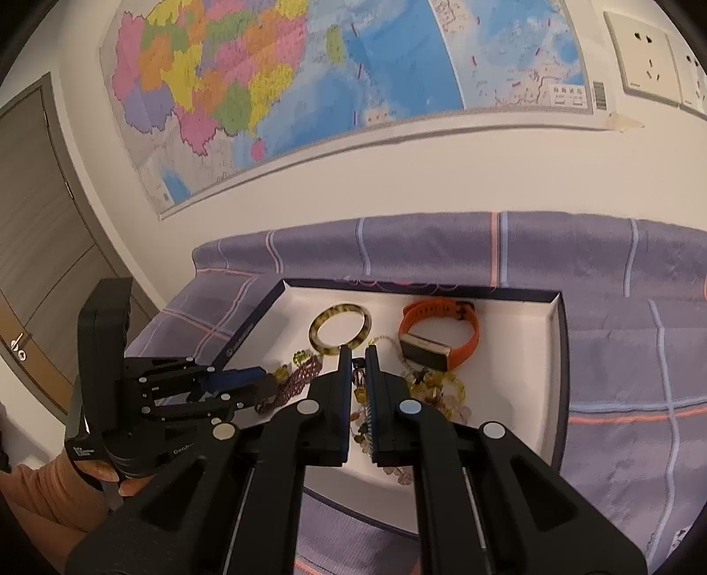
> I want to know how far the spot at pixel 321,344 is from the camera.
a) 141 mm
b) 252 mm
b
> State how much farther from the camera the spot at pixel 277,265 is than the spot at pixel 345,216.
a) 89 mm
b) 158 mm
a
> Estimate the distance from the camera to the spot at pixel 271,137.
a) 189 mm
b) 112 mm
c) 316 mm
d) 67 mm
c
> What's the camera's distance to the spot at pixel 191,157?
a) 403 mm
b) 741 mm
a
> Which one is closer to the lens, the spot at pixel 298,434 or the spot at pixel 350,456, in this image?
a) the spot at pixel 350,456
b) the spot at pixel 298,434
b
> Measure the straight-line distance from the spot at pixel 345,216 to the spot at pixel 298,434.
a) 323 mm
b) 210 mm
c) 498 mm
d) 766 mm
a
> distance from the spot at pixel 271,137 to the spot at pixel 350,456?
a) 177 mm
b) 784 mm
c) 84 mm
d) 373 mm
d
